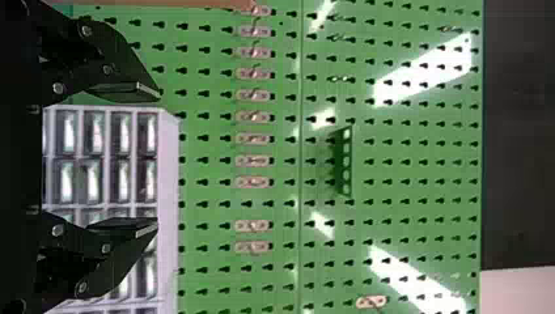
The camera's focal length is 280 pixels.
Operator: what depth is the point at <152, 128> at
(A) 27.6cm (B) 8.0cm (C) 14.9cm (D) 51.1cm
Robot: D
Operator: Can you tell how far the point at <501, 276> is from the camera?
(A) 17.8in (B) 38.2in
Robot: B
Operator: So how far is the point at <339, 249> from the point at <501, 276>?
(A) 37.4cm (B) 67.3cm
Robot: B
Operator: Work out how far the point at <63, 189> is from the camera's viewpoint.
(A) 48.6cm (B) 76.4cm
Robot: A
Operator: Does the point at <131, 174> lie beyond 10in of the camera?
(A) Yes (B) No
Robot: A
